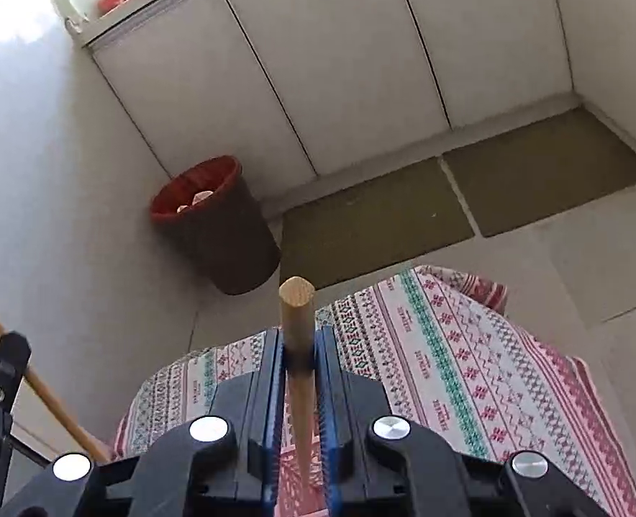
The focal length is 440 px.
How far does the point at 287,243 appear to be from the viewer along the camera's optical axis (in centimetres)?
125.1

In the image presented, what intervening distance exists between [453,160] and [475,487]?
1232mm

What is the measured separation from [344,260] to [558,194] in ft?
1.823

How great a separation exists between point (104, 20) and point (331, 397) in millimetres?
1164

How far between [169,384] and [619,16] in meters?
1.096

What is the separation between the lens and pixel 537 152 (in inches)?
42.45

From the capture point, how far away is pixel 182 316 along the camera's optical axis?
3.606 ft

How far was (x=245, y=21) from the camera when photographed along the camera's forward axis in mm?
956

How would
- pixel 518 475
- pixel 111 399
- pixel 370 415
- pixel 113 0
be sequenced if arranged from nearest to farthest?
pixel 518 475 → pixel 370 415 → pixel 111 399 → pixel 113 0

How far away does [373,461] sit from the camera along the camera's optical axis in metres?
0.076

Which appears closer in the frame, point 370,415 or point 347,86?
point 370,415

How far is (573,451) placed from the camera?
1.132 ft

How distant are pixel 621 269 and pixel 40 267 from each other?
1101mm

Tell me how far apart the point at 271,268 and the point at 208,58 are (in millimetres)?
577

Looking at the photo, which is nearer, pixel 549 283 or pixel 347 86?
pixel 549 283

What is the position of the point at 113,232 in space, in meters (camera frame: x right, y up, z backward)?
(-0.464, 0.056, -0.931)

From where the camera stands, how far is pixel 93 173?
0.908 metres

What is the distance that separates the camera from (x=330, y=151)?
120.7 cm

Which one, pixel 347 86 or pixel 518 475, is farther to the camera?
pixel 347 86

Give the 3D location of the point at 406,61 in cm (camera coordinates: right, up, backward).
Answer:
(22.7, 49.5, -103.0)

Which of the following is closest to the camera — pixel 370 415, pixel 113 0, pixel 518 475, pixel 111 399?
pixel 518 475

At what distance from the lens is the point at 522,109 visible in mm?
1118

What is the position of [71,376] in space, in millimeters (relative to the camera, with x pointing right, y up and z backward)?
(-437, -217, -687)
